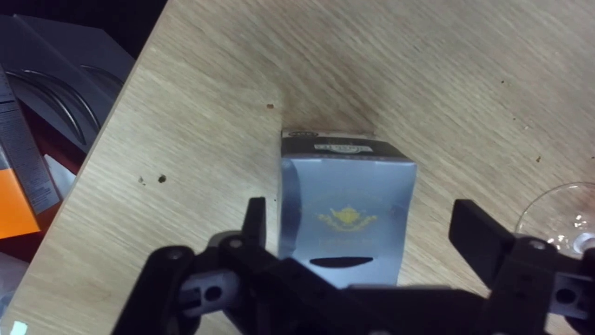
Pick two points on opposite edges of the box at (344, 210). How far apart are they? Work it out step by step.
True span ≈ 5.8 cm
Opposite edges: (280, 207), (408, 214)
Apparent span = √((408 - 280)² + (214 - 207)²) = 128 px
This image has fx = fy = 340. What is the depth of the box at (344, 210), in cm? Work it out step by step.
Distance = focal length × true span / apparent span = 340 × 5.8 / 128 = 15.4 cm
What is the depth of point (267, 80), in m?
0.219
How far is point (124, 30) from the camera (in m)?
0.859
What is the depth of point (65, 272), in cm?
25.9
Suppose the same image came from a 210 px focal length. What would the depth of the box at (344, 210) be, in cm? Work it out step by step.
Distance = focal length × true span / apparent span = 210 × 5.8 / 128 = 9.5 cm
